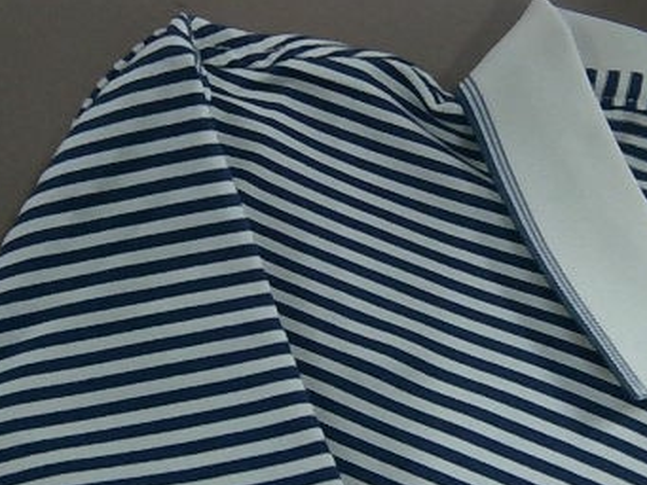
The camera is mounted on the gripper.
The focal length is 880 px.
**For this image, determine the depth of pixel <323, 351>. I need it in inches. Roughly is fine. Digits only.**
9

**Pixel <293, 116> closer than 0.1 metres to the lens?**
no

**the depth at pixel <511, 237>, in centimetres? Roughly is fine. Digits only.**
24

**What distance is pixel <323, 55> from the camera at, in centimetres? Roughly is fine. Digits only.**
25

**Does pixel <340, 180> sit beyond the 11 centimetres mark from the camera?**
yes

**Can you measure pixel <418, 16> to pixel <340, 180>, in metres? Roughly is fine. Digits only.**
0.06

